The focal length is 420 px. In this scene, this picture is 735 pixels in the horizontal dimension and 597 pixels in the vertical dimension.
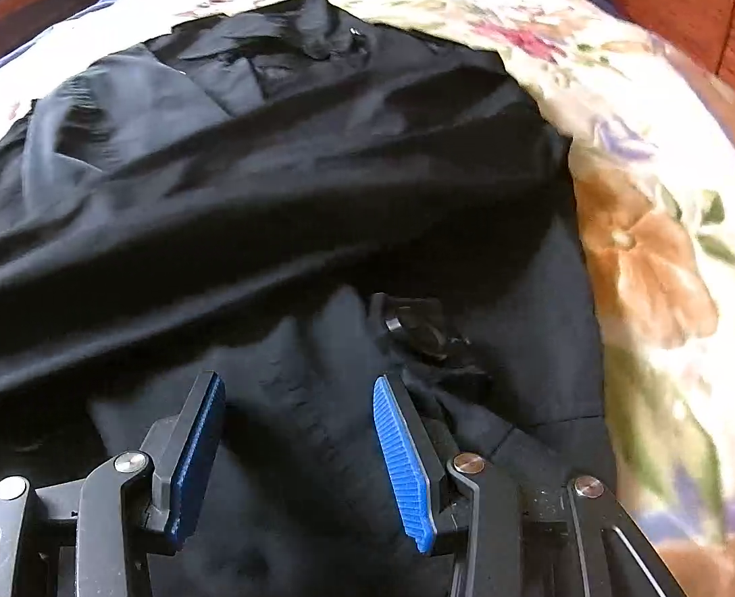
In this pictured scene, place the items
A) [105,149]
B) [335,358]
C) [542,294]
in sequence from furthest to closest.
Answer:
[105,149] → [542,294] → [335,358]

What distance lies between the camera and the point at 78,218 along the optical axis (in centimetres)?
16.1

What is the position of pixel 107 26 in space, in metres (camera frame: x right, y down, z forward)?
(-0.460, -0.507, 0.549)

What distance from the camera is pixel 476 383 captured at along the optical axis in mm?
138

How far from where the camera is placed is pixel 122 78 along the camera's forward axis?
283 mm

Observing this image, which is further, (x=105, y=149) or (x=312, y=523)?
(x=105, y=149)

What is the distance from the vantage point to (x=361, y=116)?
21.7 centimetres

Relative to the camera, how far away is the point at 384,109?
220 mm

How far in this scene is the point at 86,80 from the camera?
0.277m

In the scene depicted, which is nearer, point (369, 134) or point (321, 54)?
point (369, 134)

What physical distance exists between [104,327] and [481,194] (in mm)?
171

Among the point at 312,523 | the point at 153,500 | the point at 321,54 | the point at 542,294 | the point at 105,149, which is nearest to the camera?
the point at 153,500

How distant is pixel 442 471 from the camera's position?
3.05 inches

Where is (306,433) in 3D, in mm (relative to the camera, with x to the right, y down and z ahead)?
(-18, 41, 122)

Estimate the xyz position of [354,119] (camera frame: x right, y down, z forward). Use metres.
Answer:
(-0.005, -0.096, 0.215)

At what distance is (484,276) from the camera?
177 millimetres

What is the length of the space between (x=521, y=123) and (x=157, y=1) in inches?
33.99

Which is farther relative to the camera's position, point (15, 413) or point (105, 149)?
point (105, 149)

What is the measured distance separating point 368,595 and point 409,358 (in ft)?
0.248

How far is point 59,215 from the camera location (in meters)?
0.161

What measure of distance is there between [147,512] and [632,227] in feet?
0.982

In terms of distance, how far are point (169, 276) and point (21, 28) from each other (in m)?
1.615

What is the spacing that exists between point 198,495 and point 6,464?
0.100 meters
